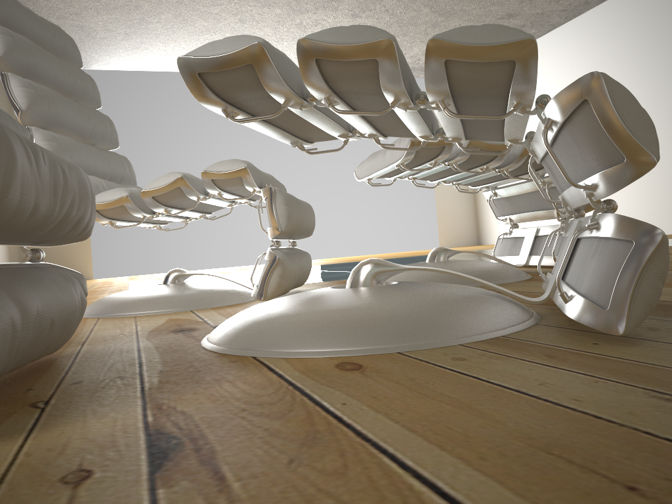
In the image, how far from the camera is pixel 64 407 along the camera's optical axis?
562 millimetres

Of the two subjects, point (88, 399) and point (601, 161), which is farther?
point (601, 161)

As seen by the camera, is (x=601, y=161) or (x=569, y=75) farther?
(x=569, y=75)

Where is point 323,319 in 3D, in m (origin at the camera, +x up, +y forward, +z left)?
(-0.11, 0.78, 0.02)

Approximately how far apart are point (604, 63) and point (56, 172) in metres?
6.47

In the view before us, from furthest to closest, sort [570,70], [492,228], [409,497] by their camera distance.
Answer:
[492,228] > [570,70] > [409,497]

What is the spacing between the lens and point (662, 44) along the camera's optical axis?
5.44m

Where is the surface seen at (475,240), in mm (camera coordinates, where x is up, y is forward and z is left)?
(-87, 8463, -2029)

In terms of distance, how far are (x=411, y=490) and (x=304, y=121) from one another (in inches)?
30.4

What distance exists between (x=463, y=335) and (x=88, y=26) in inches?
231

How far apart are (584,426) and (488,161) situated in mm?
1306

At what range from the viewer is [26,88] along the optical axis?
1558 mm

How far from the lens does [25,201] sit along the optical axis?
60cm

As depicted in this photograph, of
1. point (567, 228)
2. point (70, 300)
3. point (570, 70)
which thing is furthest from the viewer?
point (570, 70)

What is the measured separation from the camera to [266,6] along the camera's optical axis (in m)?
5.48

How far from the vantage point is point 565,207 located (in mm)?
1020

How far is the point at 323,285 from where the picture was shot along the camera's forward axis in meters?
2.10

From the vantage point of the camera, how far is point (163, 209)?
1.58 meters

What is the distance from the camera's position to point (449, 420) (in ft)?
1.39

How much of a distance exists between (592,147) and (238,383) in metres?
0.48

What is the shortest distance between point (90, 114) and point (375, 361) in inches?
61.1

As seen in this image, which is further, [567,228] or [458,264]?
[458,264]

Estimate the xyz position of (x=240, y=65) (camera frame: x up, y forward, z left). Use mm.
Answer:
(216, 745, 122)
